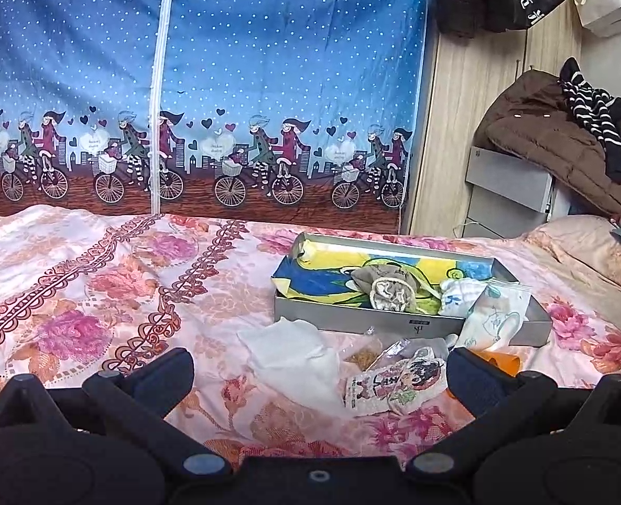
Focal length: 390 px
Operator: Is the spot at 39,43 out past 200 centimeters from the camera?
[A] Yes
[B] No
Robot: B
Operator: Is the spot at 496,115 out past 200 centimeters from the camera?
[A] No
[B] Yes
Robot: A
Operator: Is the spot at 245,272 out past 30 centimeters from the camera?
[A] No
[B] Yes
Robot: B
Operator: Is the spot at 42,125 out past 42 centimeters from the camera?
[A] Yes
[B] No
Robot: A
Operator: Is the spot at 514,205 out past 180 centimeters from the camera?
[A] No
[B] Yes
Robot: A
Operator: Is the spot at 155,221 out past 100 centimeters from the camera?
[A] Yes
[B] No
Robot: B
